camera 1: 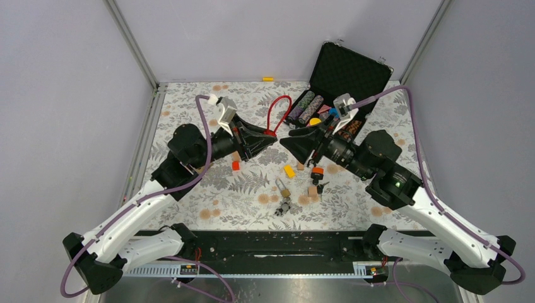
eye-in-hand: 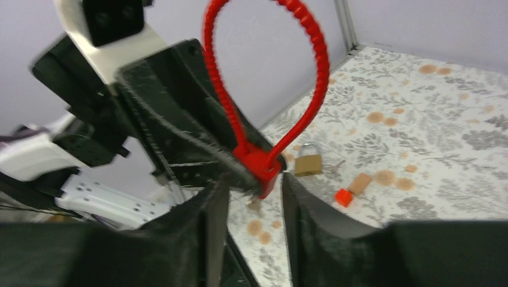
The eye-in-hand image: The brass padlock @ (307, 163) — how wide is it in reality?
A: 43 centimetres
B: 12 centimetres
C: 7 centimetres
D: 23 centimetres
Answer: C
